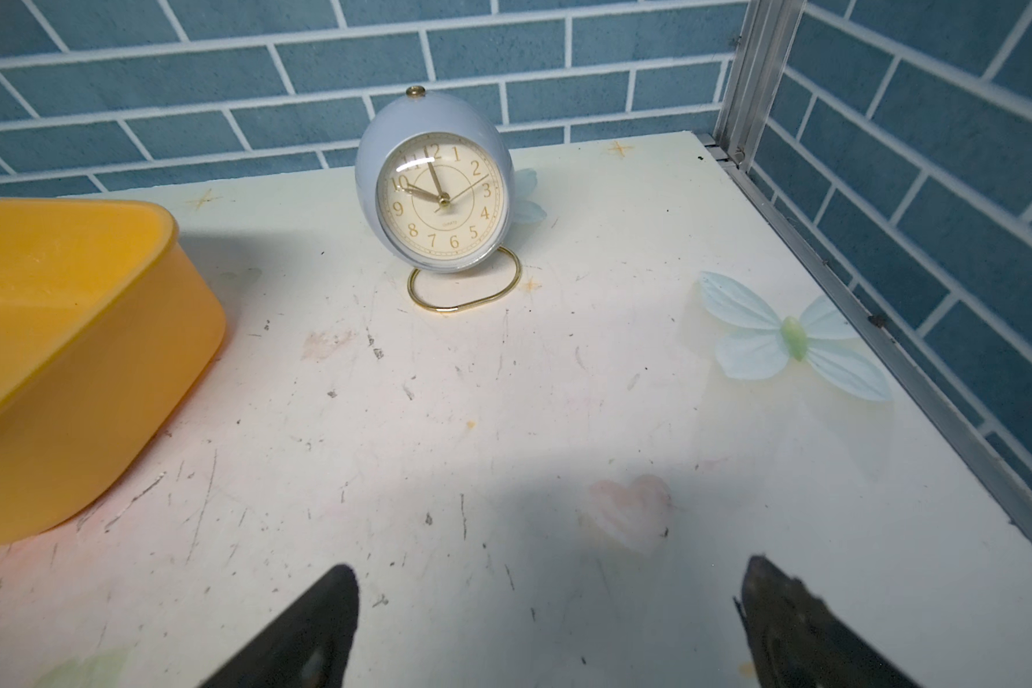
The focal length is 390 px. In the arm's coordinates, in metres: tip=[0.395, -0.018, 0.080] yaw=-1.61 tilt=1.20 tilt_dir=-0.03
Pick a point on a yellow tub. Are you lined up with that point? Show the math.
Yellow tub: at (86, 379)
Where the gripper would land if lowered vertically: (547, 630)
Error right in the picture: about -0.188 m
Error up in the picture: about 0.074 m
Picture right, in the arm's axes = (cos(yaw), sin(yaw)) = (cos(-1.61), sin(-1.61)) = (-0.039, -0.999)
Picture up, in the arm's axes = (-sin(yaw), cos(yaw)) = (0.999, -0.039)
Move = error right * picture right + error up * picture up = -0.188 * (-0.039, -0.999) + 0.074 * (0.999, -0.039) = (0.081, 0.185) m
Goal = tip + move = (0.395, -0.018) + (0.081, 0.185) = (0.476, 0.167) m
Distance to move = sqrt(0.081^2 + 0.185^2) = 0.202 m
Lined up (within 0.02 m)? 0.202 >= 0.02, so no
